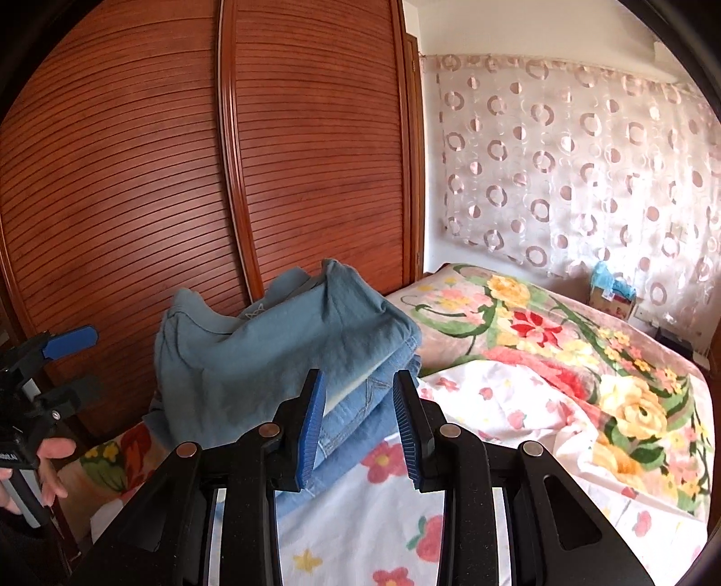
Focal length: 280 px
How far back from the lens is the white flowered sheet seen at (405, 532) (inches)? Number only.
8.0
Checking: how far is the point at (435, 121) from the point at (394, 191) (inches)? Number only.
46.0
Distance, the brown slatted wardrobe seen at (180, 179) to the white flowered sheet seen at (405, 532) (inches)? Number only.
32.3
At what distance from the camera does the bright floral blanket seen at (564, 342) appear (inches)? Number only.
32.1
